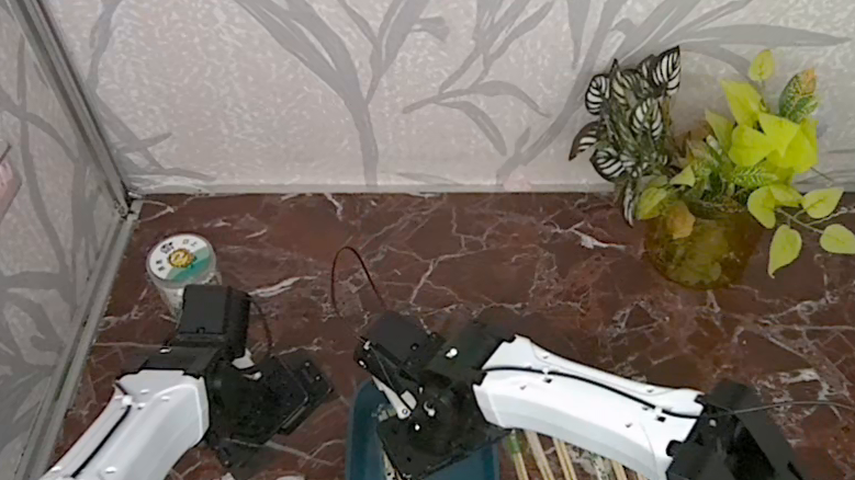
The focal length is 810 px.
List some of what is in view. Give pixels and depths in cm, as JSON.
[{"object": "potted green plant", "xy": [698, 193], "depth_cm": 98.1}]
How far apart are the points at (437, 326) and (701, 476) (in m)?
0.581
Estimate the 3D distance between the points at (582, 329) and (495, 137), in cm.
32.5
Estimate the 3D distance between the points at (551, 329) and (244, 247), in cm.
45.7
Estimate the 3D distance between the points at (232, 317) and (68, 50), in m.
0.539
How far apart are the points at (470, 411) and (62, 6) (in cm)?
76.6
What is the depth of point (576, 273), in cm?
113.7
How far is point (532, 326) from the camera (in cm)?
108.2
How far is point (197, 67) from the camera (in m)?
1.102
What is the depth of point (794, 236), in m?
0.925
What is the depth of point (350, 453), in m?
0.883
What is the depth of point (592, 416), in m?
0.596
